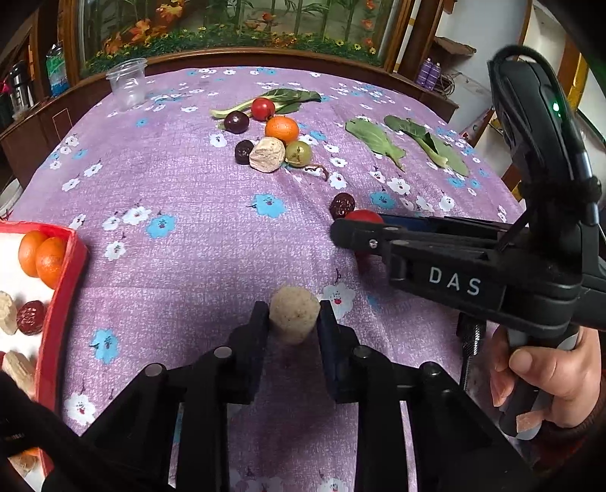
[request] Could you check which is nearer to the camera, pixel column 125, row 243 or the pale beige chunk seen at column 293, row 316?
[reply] The pale beige chunk seen at column 293, row 316
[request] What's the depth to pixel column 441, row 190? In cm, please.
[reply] 23.6 centimeters
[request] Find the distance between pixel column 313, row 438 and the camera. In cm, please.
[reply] 9.2 centimeters
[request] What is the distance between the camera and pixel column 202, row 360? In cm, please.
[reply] 7.0 centimeters
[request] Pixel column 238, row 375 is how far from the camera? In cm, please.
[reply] 6.9 centimeters
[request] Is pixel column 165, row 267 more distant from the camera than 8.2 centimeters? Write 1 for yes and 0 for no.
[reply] 1
